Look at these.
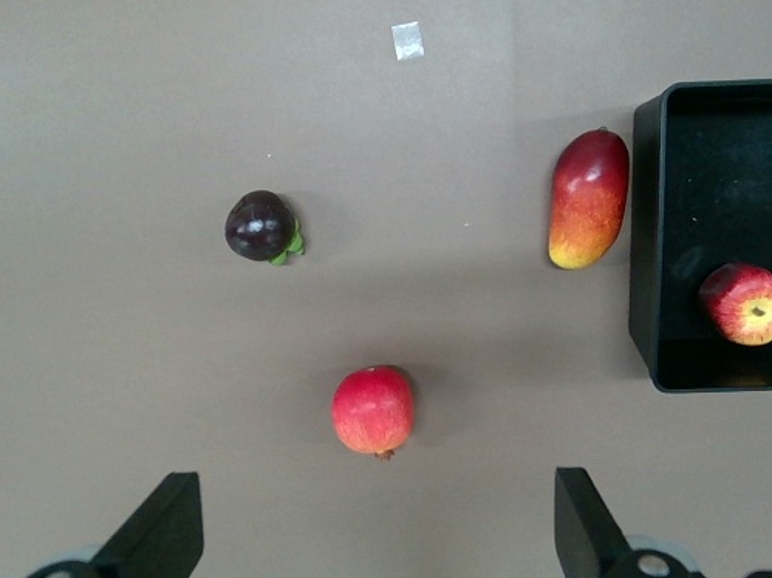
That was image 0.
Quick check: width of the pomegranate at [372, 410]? 74 millimetres
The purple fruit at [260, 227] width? 63 millimetres
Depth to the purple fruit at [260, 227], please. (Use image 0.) 513 millimetres
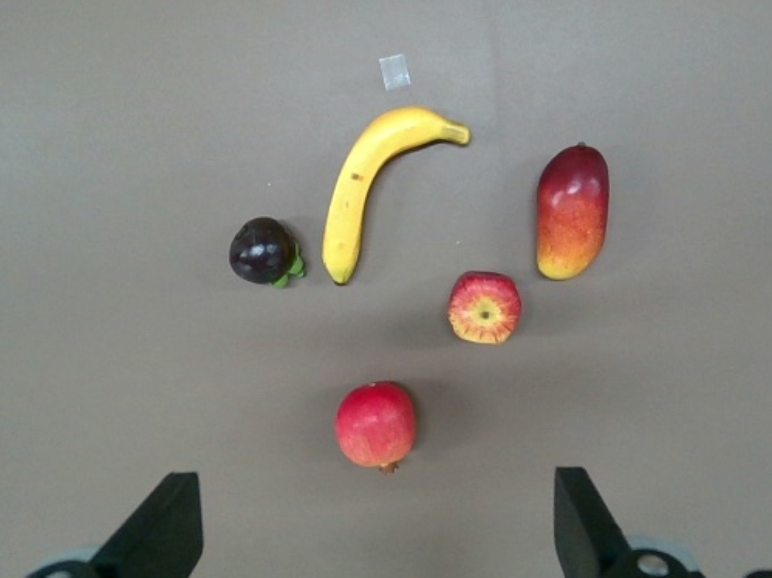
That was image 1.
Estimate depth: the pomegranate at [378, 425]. 545 millimetres
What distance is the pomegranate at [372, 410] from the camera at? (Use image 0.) 526 millimetres
